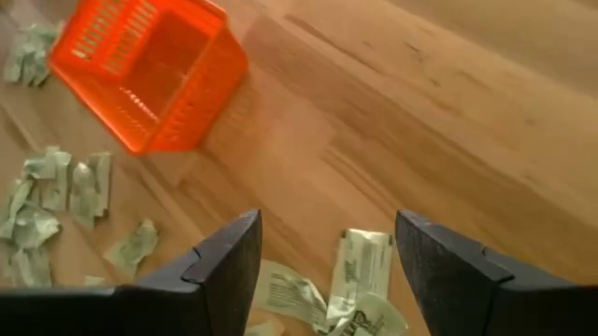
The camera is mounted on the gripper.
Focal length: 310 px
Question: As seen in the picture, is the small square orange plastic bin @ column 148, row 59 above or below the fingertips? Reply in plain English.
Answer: In the picture, the small square orange plastic bin @ column 148, row 59 is above the fingertips.

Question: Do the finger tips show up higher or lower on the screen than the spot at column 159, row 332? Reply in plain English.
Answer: The finger tips are higher in the frame.

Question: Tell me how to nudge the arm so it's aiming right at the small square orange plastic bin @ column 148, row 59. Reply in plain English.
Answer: Slide 0.162m to the left and 0.053m up.

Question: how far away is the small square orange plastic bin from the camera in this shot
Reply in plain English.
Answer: Approximately 0.294m.

